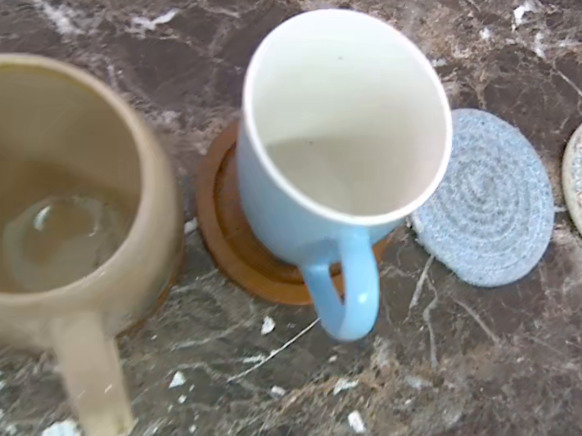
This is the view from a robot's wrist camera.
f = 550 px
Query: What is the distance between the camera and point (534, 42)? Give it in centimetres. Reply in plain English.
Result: The camera sees point (534, 42) at a depth of 39.1 cm.
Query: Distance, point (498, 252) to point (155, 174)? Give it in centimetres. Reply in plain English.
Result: The estimated distance from point (155, 174) to point (498, 252) is 21.3 cm.
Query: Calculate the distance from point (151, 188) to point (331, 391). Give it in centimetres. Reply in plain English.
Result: Point (151, 188) and point (331, 391) are 14.5 cm apart.
